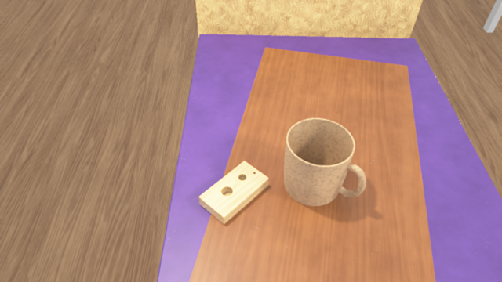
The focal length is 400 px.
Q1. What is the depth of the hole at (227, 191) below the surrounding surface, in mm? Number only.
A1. 14

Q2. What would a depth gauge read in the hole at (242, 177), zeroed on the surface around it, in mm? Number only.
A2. 15

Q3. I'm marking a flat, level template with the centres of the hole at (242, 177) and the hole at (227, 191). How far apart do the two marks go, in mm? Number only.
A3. 35

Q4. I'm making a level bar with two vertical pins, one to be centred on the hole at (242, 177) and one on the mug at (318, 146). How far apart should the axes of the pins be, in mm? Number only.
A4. 110

